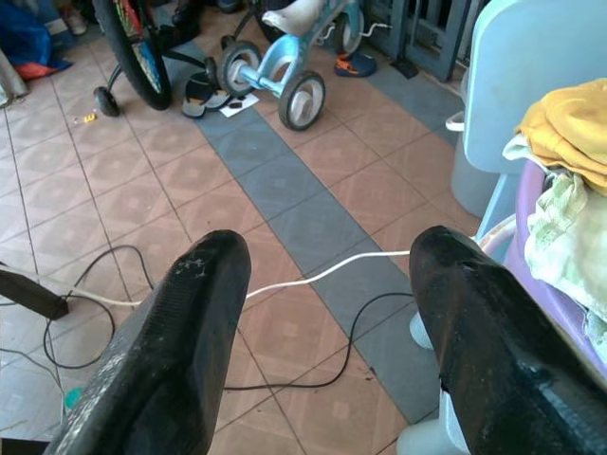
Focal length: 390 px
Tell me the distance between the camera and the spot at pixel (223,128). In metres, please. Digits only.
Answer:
1.28
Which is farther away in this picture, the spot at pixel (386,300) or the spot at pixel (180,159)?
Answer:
spot at pixel (180,159)
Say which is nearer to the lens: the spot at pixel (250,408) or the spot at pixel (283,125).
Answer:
spot at pixel (250,408)
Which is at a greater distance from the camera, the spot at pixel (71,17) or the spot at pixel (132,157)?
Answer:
spot at pixel (71,17)
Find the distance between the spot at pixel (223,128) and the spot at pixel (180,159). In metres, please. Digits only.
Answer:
0.18
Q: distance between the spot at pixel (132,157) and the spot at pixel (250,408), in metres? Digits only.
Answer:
0.88
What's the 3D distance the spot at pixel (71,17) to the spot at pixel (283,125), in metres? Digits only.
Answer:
1.18
